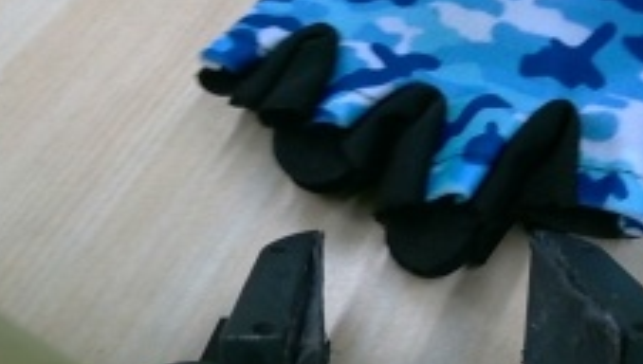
depth to pixel 305,362: 7.8 cm
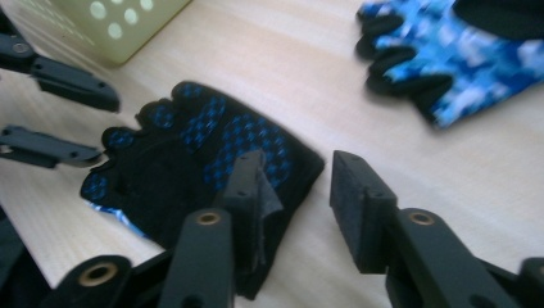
depth to pixel 162,94: 18.2 cm
